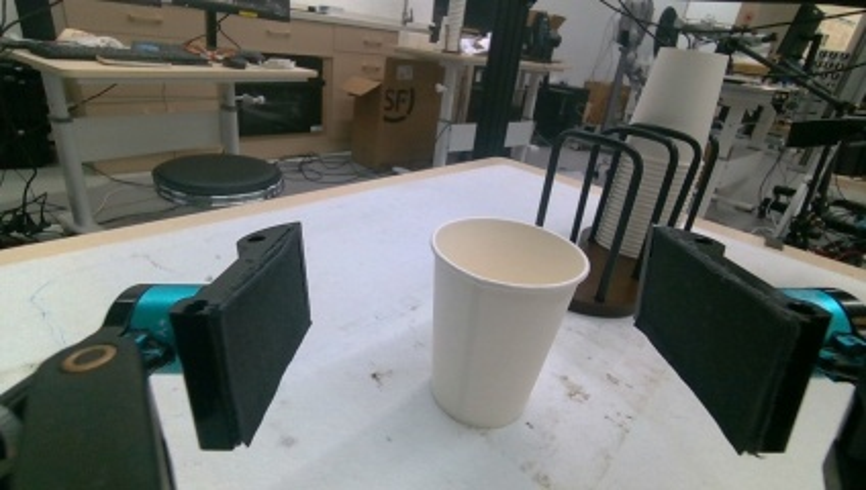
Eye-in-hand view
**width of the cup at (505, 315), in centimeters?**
5.9 cm

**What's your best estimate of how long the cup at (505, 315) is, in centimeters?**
10.4 cm

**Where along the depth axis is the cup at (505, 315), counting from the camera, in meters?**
0.189 m

